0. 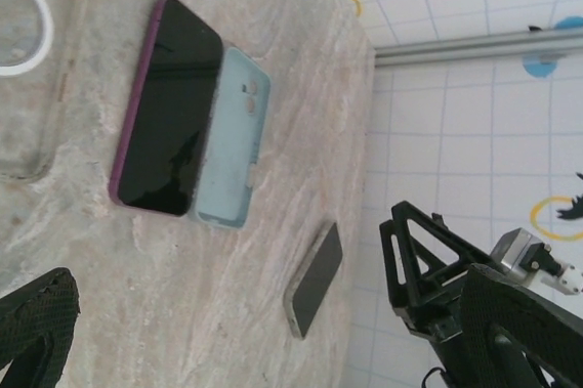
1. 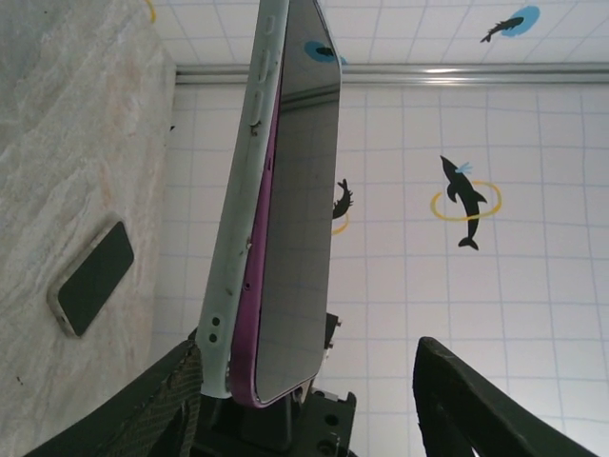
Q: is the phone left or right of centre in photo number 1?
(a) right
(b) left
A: b
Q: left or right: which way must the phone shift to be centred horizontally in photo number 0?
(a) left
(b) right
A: b
